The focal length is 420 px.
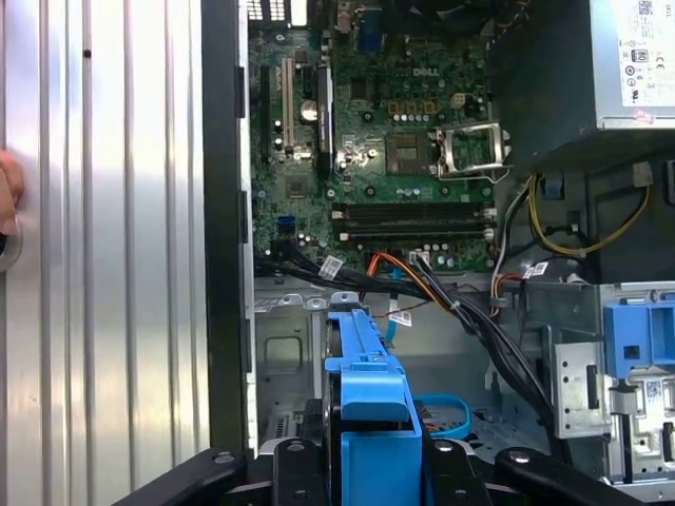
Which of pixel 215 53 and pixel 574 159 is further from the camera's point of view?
pixel 574 159

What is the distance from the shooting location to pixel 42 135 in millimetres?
406

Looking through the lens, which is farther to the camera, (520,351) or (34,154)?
(34,154)

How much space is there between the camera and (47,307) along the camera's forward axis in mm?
397

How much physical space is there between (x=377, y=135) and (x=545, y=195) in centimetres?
18.9

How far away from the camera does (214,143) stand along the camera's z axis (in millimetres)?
243

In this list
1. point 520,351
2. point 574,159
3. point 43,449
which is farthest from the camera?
point 43,449

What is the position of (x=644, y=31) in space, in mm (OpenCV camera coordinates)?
(214, -158, 286)

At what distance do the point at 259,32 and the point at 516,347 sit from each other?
374mm

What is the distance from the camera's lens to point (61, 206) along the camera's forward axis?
40.3 centimetres

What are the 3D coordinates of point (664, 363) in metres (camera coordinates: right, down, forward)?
(0.212, 0.067, 0.266)

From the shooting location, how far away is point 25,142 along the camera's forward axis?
1.325ft

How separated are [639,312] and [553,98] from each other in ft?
0.574

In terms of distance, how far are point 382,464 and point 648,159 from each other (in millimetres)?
371

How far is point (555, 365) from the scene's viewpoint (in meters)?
0.271

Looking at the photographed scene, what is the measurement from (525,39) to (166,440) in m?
0.498

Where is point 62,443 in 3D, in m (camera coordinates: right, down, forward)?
(-0.259, 0.175, 0.392)

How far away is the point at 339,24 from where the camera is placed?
0.389m

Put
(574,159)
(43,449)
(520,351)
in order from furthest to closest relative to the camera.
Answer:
(43,449)
(574,159)
(520,351)

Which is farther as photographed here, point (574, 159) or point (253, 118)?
point (253, 118)

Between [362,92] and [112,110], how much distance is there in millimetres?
249

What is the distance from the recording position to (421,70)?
419mm

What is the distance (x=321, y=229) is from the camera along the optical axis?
1.324ft
